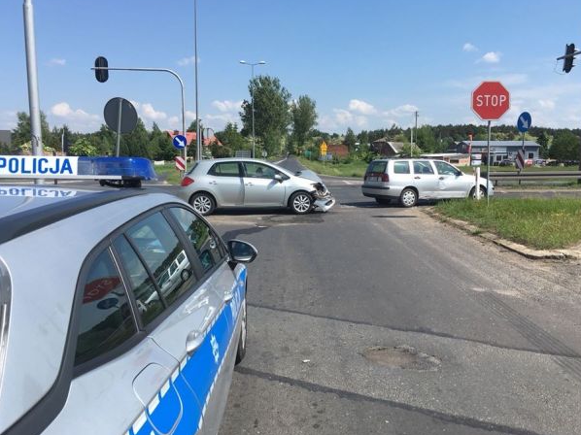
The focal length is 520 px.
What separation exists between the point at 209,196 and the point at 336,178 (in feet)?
94.2

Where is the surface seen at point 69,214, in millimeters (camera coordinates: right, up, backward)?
(-750, 11, -1785)

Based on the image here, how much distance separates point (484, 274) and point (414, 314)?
2315mm

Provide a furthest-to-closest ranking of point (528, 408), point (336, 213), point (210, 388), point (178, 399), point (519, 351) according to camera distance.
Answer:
point (336, 213) → point (519, 351) → point (528, 408) → point (210, 388) → point (178, 399)

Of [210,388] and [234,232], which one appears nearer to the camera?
[210,388]

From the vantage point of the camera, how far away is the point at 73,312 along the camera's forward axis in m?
1.51

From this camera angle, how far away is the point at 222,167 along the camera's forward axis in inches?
579

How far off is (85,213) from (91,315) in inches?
16.1

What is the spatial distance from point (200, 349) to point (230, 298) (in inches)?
41.7

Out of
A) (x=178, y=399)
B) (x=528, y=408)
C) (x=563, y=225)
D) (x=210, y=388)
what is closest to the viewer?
(x=178, y=399)

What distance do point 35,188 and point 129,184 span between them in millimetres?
961

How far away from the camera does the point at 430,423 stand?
3258mm

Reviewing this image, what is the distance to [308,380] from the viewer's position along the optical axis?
12.9 ft

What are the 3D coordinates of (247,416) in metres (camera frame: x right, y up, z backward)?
(-0.28, -1.28, -3.37)

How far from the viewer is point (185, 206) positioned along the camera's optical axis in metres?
3.32

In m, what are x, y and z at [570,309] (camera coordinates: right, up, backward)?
(3.05, -1.00, -5.67)

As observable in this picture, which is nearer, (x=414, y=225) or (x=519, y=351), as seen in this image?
(x=519, y=351)

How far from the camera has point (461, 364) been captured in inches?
165

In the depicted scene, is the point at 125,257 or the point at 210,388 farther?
the point at 210,388

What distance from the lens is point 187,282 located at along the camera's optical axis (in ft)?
8.96

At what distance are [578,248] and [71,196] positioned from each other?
324 inches

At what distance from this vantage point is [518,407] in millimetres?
3471

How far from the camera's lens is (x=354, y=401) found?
11.7 feet
